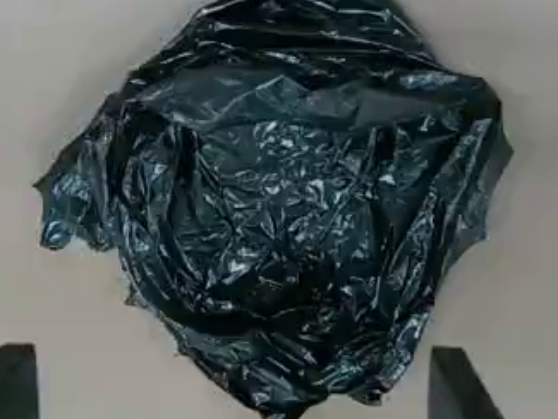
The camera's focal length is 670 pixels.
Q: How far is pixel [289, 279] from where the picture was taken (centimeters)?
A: Roughly 64.0 centimeters from the viewpoint.
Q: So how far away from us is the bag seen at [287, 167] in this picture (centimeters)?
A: Around 59.6 centimeters.
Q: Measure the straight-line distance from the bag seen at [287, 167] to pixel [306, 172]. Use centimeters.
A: The distance is about 1.8 centimeters.
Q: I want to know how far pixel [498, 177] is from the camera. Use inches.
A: Maybe 21.9 inches.
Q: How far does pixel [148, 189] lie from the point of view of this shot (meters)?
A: Its depth is about 0.591 meters.
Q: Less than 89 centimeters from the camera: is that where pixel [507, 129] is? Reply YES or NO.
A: YES
